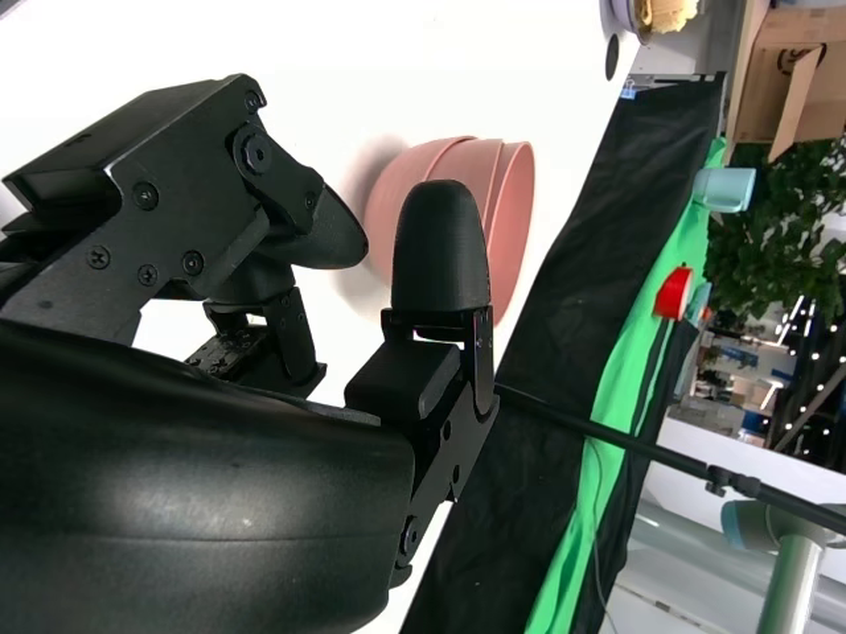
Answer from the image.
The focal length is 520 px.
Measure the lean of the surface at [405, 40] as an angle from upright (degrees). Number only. 90
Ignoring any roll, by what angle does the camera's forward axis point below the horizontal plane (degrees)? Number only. 31
